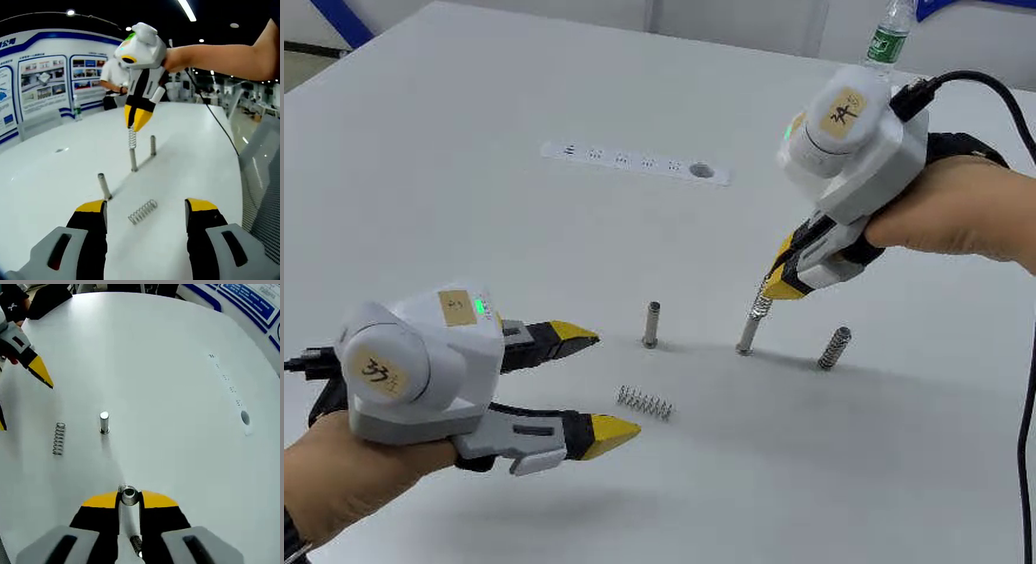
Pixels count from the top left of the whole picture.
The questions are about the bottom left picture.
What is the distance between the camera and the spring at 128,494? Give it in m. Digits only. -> 0.122
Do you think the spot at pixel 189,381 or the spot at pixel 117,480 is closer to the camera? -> spot at pixel 117,480
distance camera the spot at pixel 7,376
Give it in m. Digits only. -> 0.237
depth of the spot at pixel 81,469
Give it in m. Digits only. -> 0.211
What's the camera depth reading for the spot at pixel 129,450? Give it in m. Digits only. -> 0.240
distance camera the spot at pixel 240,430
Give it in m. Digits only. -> 0.310
